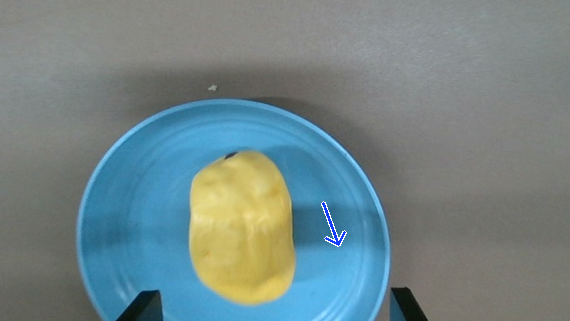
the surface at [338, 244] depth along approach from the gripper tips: 9 cm.
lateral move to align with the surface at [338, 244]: 4 cm right.
